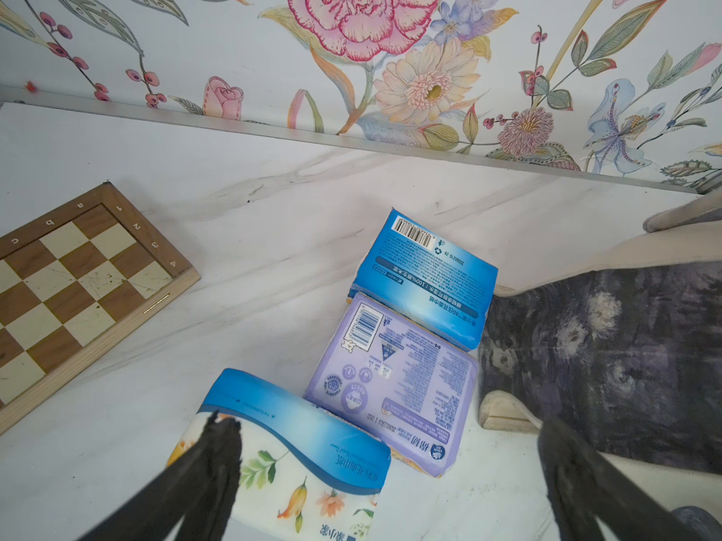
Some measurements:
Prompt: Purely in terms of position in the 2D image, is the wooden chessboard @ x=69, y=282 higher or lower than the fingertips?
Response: The wooden chessboard @ x=69, y=282 is higher in the 2D image.

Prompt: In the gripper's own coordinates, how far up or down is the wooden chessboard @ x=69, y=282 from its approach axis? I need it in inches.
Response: It's 1.6 inches down.

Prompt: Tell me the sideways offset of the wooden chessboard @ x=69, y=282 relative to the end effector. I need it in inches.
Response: Around 10.6 inches left.

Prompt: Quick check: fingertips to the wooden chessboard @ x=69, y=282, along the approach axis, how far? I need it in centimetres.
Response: The wooden chessboard @ x=69, y=282: 15.8 centimetres.

